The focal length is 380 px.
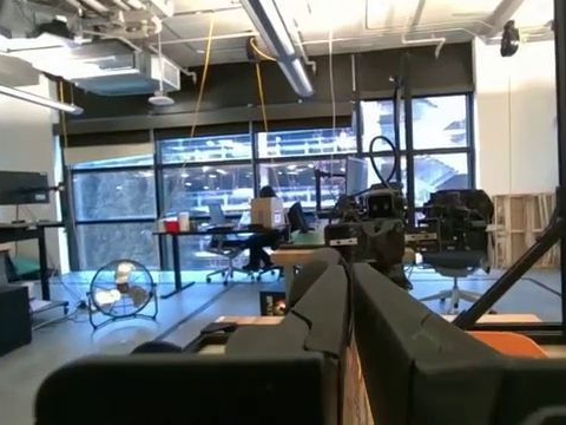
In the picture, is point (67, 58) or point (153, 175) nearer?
point (67, 58)

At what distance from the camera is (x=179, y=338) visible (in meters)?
3.131

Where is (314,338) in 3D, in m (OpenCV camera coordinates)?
(0.005, 0.021, 0.064)

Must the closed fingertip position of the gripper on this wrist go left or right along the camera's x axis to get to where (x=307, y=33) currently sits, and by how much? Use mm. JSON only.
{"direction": "right", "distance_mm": 252}

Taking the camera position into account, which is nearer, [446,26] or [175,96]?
[446,26]

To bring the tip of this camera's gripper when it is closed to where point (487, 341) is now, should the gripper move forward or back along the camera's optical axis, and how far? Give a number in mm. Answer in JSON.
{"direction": "forward", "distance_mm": 456}

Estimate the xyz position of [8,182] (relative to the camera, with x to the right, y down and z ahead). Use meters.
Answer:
(-2.478, -0.271, 3.666)

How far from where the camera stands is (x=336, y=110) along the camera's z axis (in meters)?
4.663

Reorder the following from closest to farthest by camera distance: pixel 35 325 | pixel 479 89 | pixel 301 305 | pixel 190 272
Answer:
pixel 301 305
pixel 35 325
pixel 479 89
pixel 190 272

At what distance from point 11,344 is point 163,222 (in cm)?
176.0

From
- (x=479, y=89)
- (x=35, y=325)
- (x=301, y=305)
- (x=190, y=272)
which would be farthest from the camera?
(x=190, y=272)

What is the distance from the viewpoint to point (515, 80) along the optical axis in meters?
4.081

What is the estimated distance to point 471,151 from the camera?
4417 millimetres

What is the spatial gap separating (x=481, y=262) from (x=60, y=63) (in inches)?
190.40

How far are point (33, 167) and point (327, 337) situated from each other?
5.798 m

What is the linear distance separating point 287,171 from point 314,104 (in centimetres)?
89.6

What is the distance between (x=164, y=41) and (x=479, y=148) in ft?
12.519

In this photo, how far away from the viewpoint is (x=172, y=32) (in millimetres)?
4313

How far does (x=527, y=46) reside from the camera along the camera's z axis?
4053mm

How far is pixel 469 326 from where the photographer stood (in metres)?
0.703

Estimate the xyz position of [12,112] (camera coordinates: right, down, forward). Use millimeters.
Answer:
(-3168, -1170, 4752)

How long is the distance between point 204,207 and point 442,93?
330.3 centimetres

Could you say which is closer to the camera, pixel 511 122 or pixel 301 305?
pixel 301 305

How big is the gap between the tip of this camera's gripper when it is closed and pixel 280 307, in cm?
258.4

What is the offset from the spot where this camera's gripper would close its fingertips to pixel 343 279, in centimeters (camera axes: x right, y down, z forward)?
(-0.5, -0.4, -1.5)

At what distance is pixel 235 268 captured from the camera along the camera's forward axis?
4588mm

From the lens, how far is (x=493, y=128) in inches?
163.76
